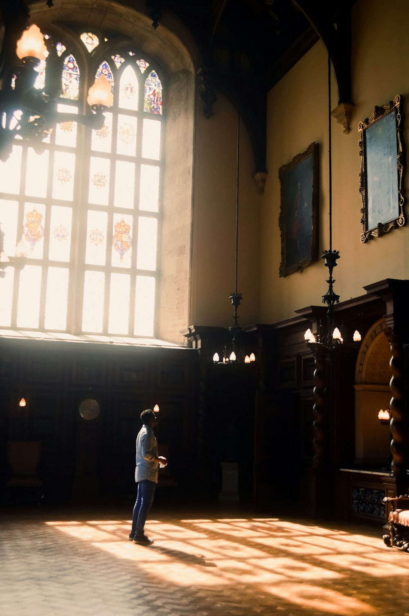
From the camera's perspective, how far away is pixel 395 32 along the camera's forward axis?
962cm

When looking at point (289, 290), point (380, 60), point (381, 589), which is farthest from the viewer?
point (289, 290)

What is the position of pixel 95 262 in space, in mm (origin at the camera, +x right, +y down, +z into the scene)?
(-2183, -914, 13344)

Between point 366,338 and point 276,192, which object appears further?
point 276,192

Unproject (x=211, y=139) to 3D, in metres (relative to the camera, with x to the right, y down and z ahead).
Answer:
(0.14, -3.44, 13.61)

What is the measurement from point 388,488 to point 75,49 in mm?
10487

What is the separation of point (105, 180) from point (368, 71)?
5783mm

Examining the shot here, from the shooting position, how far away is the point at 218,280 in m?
13.2

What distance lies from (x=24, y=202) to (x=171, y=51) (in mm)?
4462

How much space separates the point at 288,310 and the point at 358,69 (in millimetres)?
4263

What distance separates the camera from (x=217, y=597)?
4.96 metres

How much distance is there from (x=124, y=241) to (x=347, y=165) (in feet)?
16.6

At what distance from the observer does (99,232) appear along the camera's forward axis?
1348cm

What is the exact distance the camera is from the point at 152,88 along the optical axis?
14375mm

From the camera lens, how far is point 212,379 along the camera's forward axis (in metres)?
12.5

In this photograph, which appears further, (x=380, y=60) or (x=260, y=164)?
(x=260, y=164)

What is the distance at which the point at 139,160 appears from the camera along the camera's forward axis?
13984 mm

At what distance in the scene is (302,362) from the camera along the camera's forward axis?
11.4m

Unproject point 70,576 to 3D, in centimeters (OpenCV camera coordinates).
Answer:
(-110, 222, 550)

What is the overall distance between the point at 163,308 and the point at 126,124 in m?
3.97

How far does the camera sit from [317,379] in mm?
10289

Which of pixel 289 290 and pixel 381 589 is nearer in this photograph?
pixel 381 589

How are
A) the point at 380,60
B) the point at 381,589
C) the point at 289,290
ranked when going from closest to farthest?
the point at 381,589, the point at 380,60, the point at 289,290
